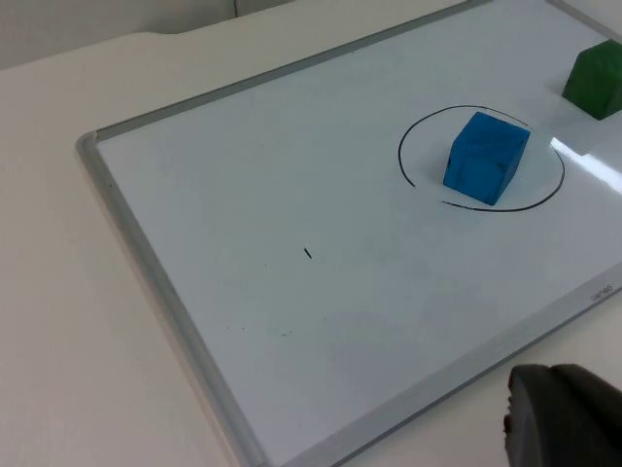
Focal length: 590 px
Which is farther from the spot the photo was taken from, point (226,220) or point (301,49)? Point (301,49) is the farther one.
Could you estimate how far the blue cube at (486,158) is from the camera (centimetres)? Roughly 48.6 cm.
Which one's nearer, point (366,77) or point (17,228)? That's point (17,228).
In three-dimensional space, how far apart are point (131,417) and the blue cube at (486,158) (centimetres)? Best guess: 33.1 cm.
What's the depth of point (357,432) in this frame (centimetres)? 39.0 cm.
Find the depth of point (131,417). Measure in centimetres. Around 40.0 cm.
